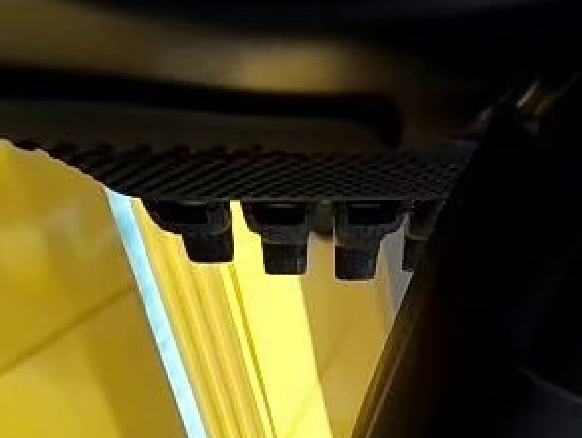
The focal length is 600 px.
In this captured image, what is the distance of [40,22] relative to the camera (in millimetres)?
61

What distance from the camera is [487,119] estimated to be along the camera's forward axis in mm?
63

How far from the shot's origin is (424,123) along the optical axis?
63mm

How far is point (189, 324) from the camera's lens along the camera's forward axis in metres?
0.36

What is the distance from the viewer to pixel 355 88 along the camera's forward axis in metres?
0.06

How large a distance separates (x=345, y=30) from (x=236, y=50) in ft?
0.03

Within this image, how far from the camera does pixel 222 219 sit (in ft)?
0.57

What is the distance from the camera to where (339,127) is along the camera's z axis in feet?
0.22

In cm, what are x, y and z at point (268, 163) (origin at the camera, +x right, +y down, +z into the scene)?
(-0.3, -0.7, 8.5)

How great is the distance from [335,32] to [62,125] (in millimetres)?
35

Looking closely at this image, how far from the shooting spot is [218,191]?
98 millimetres

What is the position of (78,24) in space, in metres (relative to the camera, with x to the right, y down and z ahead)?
(-0.020, -0.017, 0.061)

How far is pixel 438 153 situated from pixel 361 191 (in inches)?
0.81

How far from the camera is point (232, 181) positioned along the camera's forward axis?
94mm

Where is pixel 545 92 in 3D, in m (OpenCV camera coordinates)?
(0.024, -0.012, 0.058)
